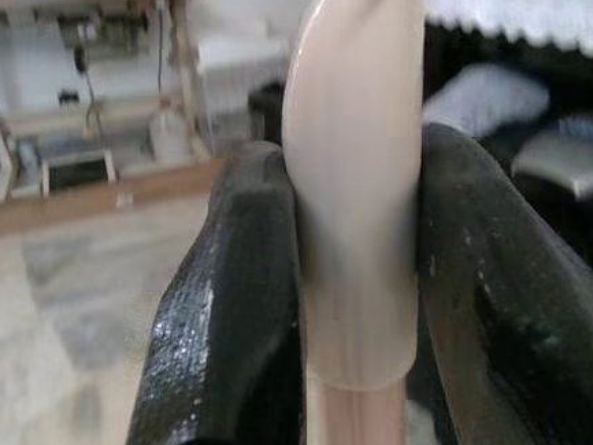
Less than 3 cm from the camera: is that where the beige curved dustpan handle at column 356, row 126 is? no
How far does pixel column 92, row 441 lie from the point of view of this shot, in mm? about 1044 mm
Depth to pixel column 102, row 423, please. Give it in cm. about 107.5 cm
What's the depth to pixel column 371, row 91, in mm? about 74 mm
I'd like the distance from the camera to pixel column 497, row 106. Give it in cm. about 105.7 cm
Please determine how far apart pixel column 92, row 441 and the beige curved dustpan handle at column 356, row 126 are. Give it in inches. about 44.0 in
